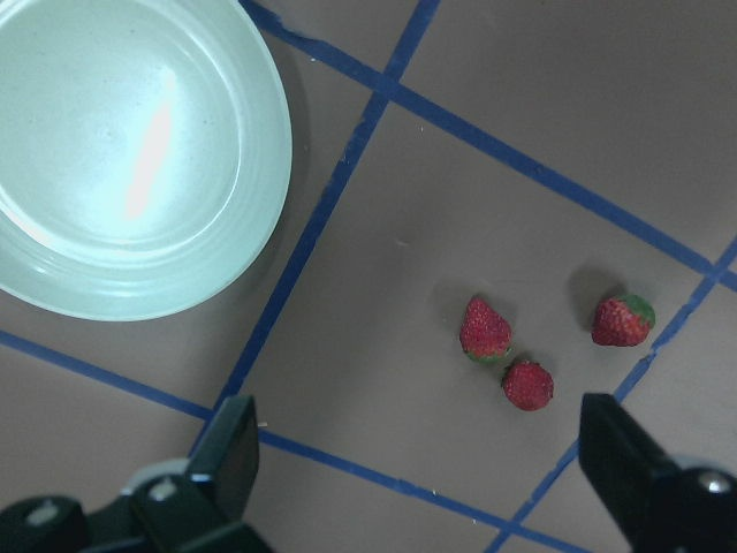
the pale mint-green plate seen at x=146, y=137 offset above or below gripper aim (wrist camera): 3.3 inches up
forward reach from fingertips to the blue tape seen at x=16, y=342: 6.2 inches
lateral correction for the pale mint-green plate seen at x=146, y=137: left
left or right from the fingertips to the blue tape seen at x=16, y=342: left
